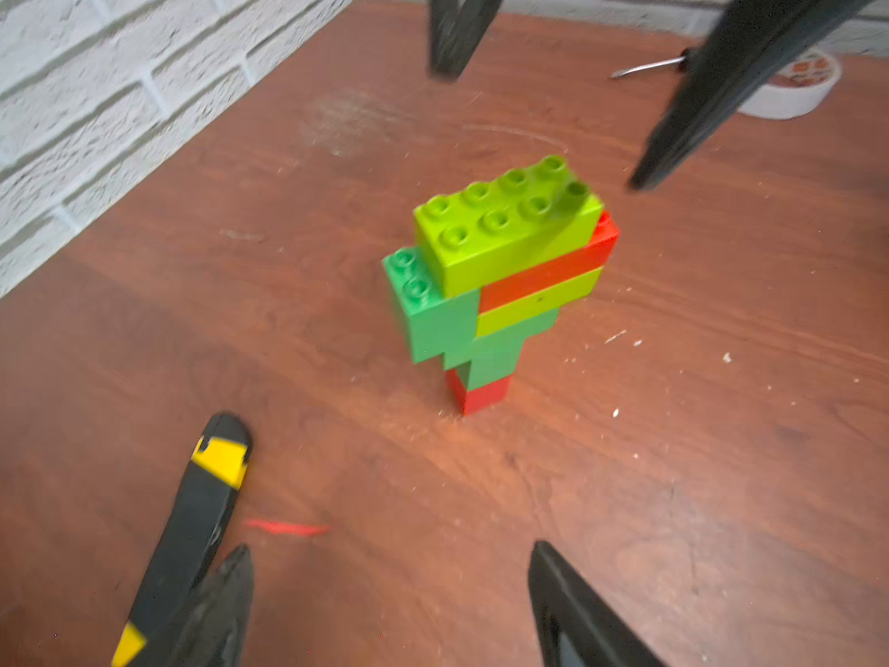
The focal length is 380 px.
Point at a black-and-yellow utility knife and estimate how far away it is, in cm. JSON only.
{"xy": [207, 518], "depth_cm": 23.8}
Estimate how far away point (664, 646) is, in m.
0.195
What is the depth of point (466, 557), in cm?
22.5
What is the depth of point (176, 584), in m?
0.223
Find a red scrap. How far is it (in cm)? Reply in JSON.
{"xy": [286, 528], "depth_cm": 24.5}
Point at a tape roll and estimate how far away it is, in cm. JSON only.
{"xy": [791, 84], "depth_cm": 37.7}
